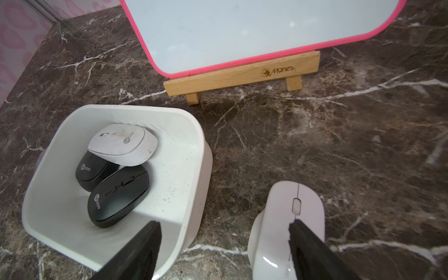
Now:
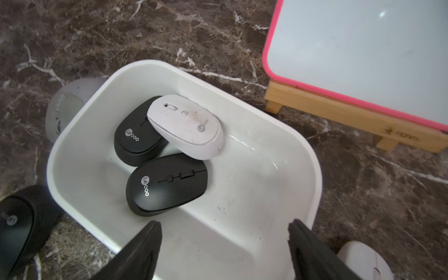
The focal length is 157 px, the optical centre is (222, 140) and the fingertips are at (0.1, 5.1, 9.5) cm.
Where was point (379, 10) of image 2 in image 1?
out of view
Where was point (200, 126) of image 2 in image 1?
[125, 139]
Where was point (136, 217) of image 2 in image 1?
[103, 231]
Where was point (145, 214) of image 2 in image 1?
[105, 224]
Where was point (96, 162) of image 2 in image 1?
[67, 200]
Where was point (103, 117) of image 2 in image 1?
[61, 163]
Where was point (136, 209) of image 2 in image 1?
[98, 223]
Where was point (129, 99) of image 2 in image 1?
[80, 142]
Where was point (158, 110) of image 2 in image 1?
[95, 141]
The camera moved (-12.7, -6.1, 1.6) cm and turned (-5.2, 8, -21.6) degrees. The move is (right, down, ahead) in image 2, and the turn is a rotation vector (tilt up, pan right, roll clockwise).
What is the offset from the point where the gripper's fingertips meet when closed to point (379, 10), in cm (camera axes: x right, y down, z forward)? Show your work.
Match in image 1: out of view, so can't triangulate
Depth by eye ~ 13.1 cm
Right of the camera ~ 13.2 cm
Down from the camera ~ -10.2 cm
From the fingertips = (right, down, depth) - fingertips = (13.2, -10.2, 13.1) - (0.1, 5.1, 9.5) = (13.1, -15.3, 3.6) cm
Between the fingers? no
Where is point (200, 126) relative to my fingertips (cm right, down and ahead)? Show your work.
Match in image 1: (125, 139)
Lens distortion: small
With the camera's turn undone = (125, 139) rotated by (5.2, -8, 21.6) degrees = (101, 80)
Disparity in x = 101 - 200 = -99 px
Pixels from centre = 101 - 222 = -121 px
Depth = (focal length * move right - pixels from centre * move ahead) / disparity = (157 * (-12.7) - (-121) * 1.6) / (-99) = (-1993.9 - (-193.6)) / (-99) = -1800.3 / (-99) = 18.2 cm
Right of the camera = (x - centre x) * depth / focal length = (200 - 222) * 18.2 / 157 = -2.6 cm
Down from the camera = (y - centre y) * depth / focal length = (126 - 140) * 18.2 / 157 = -1.6 cm
From the fingertips = (right, down, depth) - fingertips = (-2.6, -1.6, 18.2) - (0.1, 5.1, 9.5) = (-2.7, -6.7, 8.7) cm
Between the fingers? no
